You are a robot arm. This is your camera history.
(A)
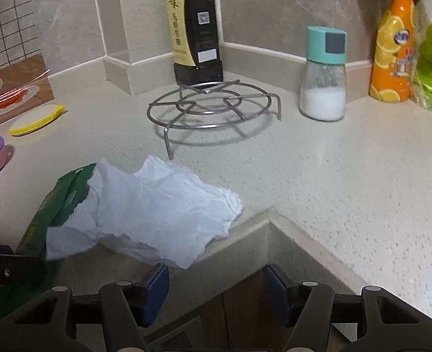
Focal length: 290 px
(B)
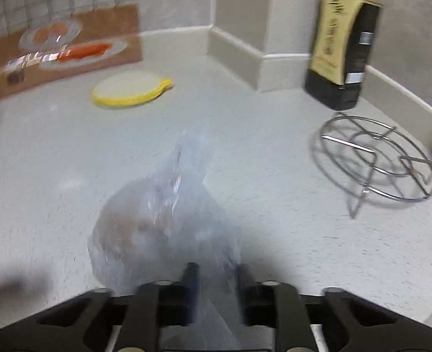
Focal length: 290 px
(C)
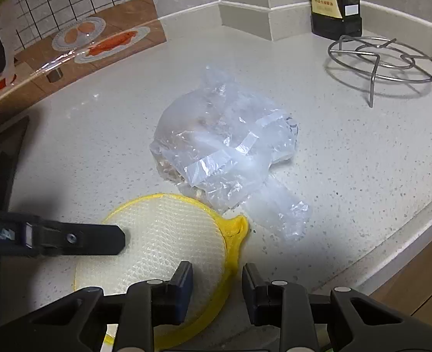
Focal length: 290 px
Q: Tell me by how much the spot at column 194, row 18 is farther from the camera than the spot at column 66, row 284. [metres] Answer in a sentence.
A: The spot at column 194, row 18 is farther from the camera than the spot at column 66, row 284 by 0.380 metres.
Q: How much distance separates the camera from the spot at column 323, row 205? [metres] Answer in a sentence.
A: Relative to the camera, the spot at column 323, row 205 sits at a depth of 0.190 metres.
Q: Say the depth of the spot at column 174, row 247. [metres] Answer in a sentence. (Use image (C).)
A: The spot at column 174, row 247 is at a depth of 0.151 metres.
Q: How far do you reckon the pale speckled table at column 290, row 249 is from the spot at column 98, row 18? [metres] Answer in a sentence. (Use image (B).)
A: The distance separating the pale speckled table at column 290, row 249 and the spot at column 98, row 18 is roughly 0.483 metres.
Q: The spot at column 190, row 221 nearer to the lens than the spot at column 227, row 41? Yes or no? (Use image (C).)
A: yes
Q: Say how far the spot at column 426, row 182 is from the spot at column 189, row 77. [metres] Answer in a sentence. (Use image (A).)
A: distance from the spot at column 426, row 182 to the spot at column 189, row 77 is roughly 0.386 metres
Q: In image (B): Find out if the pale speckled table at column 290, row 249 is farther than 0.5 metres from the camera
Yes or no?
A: no
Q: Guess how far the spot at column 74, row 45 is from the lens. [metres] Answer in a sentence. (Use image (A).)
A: From the lens, the spot at column 74, row 45 is about 0.555 metres away.
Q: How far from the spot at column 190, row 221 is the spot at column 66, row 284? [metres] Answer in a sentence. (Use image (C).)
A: From the spot at column 66, row 284 to the spot at column 190, row 221 it is 0.112 metres.
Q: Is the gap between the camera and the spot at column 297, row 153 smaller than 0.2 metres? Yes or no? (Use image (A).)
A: no
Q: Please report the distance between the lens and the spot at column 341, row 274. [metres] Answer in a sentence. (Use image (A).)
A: From the lens, the spot at column 341, row 274 is about 0.162 metres away.
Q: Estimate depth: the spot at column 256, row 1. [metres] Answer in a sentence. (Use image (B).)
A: The distance from the camera to the spot at column 256, row 1 comes out to 0.378 metres.
